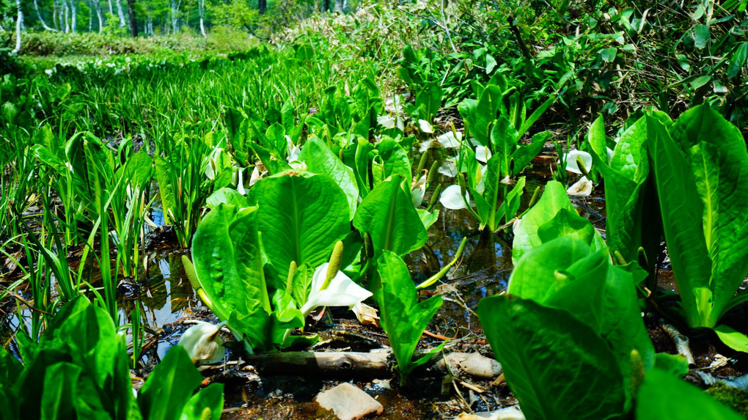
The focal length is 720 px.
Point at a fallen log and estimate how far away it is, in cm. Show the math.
Position in the image: (363, 363)
Opposite edges: (203, 368), (499, 366)
Apparent size = √((499 − 203)² + (368 − 366)²) = 296 px
Physical size ≈ 43.6 cm
Distance from the camera = focal length × physical size ÷ apparent size = 720 × 43.6 ÷ 296 = 106.1 cm
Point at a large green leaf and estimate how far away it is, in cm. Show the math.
Position in the image: (681, 223)
Opposite edges: (656, 119), (702, 326)
Apparent size = √((702 − 656)² + (326 − 119)²) = 212 px
Physical size ≈ 29.7 cm
Distance from the camera = focal length × physical size ÷ apparent size = 720 × 29.7 ÷ 212 = 100.9 cm
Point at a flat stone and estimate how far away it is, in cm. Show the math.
Position in the image: (348, 402)
Opposite edges: (317, 396), (383, 409)
Apparent size = √((383 − 317)² + (409 − 396)²) = 67 px
Physical size ≈ 9.3 cm
Distance from the camera = focal length × physical size ÷ apparent size = 720 × 9.3 ÷ 67 = 99.9 cm
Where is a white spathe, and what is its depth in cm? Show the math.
Position in the image: (333, 292)
Opposite edges: (309, 293), (369, 292)
Apparent size = √((369 − 309)² + (293 − 292)²) = 60 px
Physical size ≈ 8.8 cm
Distance from the camera = focal length × physical size ÷ apparent size = 720 × 8.8 ÷ 60 = 105.6 cm
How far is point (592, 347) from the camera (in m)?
0.73
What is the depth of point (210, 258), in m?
1.07
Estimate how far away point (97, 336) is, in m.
0.81
